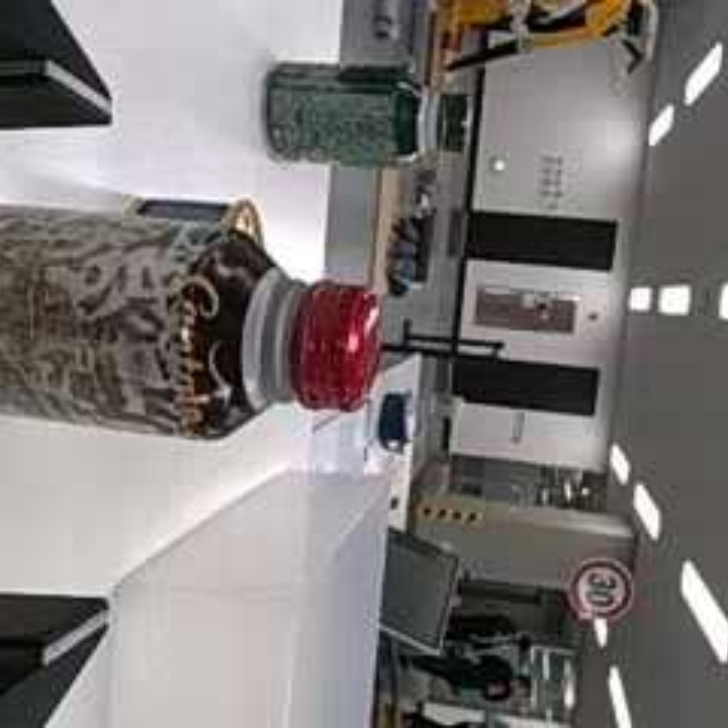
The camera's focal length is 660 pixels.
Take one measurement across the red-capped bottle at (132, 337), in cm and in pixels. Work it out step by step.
Actual size: about 6.1 cm
Edge pixels: (123, 428), (145, 217)
Apparent size = sqrt((145 - 123)^2 + (428 - 217)^2) = 212 px
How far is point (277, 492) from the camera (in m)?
0.486
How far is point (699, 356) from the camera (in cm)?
631.2
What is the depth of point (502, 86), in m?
9.548
